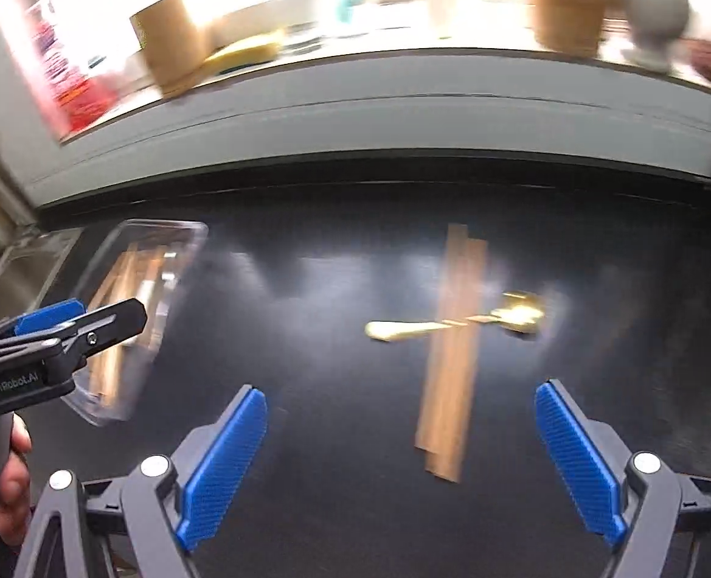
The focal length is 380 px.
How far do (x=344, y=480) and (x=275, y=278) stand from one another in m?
0.229

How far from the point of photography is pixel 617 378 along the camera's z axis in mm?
265

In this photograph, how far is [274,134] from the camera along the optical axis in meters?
0.458

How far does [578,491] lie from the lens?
0.073m

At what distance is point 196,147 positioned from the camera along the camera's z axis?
495mm

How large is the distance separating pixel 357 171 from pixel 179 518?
0.451 meters

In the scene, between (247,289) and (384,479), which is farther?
(247,289)

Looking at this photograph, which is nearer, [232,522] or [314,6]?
[232,522]

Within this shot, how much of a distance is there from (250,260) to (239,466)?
36.3 centimetres

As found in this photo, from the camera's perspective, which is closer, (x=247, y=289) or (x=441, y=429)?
(x=441, y=429)

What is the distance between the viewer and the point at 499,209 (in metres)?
0.402

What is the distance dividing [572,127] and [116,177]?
29.13 inches

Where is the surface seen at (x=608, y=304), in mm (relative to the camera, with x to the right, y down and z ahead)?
(247, 16, 306)

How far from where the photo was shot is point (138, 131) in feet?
1.569

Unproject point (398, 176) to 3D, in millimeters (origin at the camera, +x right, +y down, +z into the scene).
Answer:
(52, -143, 457)

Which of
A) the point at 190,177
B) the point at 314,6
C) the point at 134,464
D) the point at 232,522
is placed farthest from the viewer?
the point at 190,177

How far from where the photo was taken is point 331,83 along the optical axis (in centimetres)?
38.2

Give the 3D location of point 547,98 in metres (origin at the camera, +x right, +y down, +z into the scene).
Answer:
(0.204, -0.211, 0.331)

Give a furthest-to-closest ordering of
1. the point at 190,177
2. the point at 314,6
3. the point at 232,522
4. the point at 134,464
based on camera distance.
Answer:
the point at 190,177 → the point at 314,6 → the point at 134,464 → the point at 232,522

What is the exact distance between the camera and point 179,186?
0.551 metres

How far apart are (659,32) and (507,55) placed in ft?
0.583

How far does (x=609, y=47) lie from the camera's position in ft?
0.918

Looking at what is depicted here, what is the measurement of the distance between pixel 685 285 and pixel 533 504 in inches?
11.45
